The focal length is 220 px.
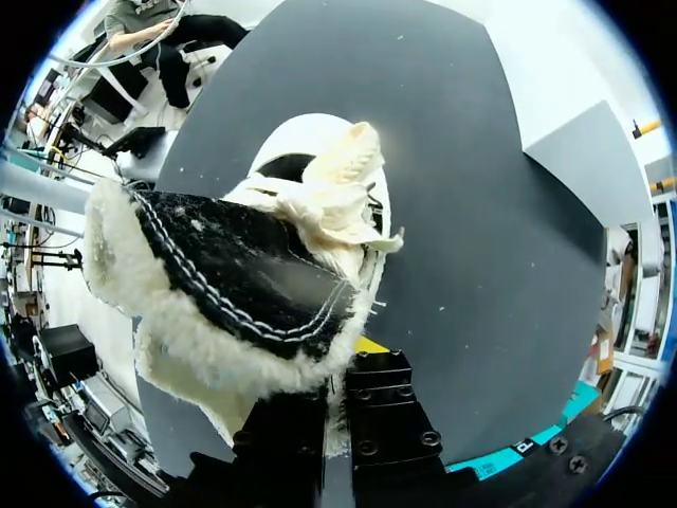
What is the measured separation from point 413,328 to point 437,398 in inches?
3.19

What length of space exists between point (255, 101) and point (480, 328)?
0.979 feet

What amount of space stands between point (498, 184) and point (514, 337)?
0.154m

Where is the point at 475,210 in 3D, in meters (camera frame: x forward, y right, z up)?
(0.169, 0.119, 0.036)

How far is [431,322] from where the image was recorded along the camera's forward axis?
163 mm

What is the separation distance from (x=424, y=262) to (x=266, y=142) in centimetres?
16.2

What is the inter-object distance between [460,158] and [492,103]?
120 millimetres

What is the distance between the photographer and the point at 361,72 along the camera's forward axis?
0.174 meters

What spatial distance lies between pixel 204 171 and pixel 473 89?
0.306 metres

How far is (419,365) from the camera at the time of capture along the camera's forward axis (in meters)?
0.160

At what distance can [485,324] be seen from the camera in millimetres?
163

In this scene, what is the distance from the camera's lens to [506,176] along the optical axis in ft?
0.567

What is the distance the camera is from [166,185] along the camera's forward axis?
0.162 meters

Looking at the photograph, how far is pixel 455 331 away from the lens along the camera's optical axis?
0.162m

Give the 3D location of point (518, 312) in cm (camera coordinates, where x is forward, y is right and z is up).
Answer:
(16.5, 17.9, -6.2)

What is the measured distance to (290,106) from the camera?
169 mm

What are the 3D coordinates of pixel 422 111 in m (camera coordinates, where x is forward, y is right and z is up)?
(0.173, 0.079, 0.133)

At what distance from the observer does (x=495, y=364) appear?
0.161 meters
